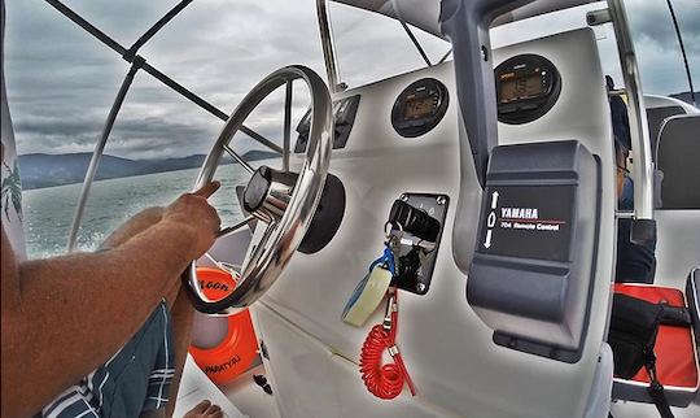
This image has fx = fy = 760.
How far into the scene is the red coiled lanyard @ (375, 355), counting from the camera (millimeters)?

Depth: 1065mm.

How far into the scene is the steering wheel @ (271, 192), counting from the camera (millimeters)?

Depth: 1064mm.

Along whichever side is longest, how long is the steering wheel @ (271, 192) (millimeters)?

Maybe 339mm.

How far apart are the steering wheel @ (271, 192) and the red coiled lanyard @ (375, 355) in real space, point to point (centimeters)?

About 26.8cm apart.

